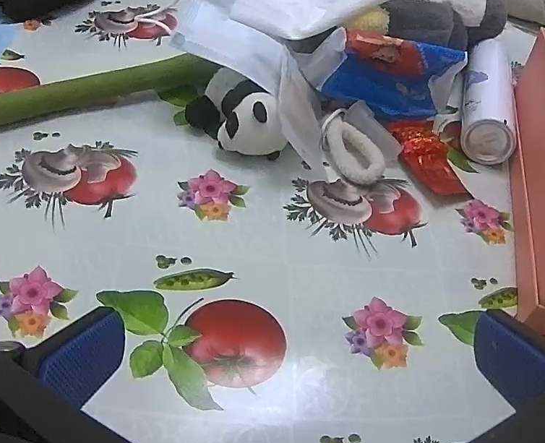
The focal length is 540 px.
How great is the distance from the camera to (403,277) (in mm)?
419

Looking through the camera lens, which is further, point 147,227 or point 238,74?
point 238,74

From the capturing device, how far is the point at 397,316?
39.2cm

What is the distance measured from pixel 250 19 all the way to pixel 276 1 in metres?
0.051

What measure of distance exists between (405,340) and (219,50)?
0.286m

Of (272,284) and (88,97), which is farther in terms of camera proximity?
(88,97)

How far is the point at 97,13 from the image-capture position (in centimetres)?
61.4

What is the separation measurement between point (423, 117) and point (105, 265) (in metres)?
0.346

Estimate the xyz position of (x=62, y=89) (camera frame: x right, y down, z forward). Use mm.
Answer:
(-200, -122, 477)

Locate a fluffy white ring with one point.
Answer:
(361, 157)

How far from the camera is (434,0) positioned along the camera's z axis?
0.547 meters

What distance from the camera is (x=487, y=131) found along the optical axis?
0.512 m

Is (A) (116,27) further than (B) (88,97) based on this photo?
Yes

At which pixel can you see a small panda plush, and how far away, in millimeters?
(241,114), 455 millimeters

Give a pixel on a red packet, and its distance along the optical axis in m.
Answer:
(429, 165), 0.512 m

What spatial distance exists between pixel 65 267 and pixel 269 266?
0.502 feet

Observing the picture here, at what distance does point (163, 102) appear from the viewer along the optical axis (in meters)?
0.526

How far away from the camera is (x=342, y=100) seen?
509 mm

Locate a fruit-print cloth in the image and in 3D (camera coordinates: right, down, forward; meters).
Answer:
(230, 241), at (-0.032, 0.015, 0.420)

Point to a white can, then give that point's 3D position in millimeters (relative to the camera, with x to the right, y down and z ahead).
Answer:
[487, 103], at (222, -121, 522)

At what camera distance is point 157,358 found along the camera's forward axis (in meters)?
0.344

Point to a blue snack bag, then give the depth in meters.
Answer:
[393, 71], 0.496 meters

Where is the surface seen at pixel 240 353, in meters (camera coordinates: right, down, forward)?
(-0.022, 0.089, 0.356)
